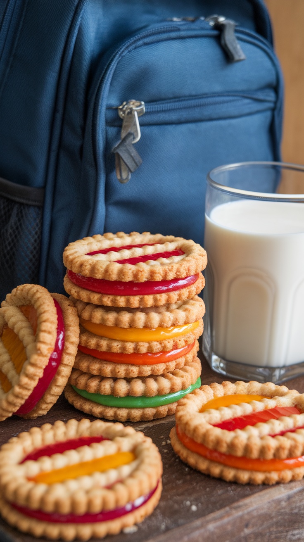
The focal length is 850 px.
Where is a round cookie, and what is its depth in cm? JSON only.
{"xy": [134, 269], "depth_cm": 43.4}
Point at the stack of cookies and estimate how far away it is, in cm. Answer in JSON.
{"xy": [135, 323], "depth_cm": 43.7}
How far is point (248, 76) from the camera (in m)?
0.59
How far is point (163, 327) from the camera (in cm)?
44.5
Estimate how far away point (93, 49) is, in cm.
51.1
